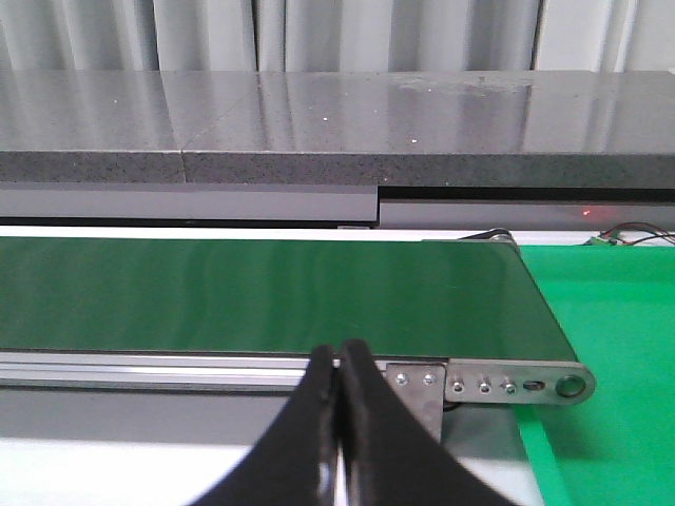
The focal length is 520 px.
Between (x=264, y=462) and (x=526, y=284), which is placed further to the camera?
(x=526, y=284)

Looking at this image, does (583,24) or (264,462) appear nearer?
(264,462)

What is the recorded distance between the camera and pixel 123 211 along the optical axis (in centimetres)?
63.1

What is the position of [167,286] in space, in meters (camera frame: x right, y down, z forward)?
(-0.119, 0.032, 0.371)

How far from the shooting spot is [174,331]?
1.058ft

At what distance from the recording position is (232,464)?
1.048ft

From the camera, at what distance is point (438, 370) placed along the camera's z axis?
11.64 inches

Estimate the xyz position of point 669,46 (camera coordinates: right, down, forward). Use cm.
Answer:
(66.9, -38.7, 104.3)

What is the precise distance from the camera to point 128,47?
110.0 centimetres

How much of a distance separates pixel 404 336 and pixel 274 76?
0.827 metres

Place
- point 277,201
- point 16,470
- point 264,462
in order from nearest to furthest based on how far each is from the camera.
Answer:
point 264,462, point 16,470, point 277,201

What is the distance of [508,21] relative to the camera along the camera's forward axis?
1.045 m

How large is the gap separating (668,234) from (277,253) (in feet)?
1.443

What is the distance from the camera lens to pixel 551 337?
0.312 metres

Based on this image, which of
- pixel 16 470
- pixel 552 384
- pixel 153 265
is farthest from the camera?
pixel 153 265

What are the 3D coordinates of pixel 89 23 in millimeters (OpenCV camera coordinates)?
(-512, -454, 1095)

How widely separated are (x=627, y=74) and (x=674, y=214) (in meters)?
0.547

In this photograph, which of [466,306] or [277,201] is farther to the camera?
[277,201]

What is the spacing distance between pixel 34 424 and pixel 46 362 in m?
0.071

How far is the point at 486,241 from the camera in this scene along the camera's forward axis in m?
0.428

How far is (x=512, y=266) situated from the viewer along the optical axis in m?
0.391

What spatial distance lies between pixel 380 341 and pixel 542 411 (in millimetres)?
128

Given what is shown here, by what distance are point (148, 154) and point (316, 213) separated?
0.662ft
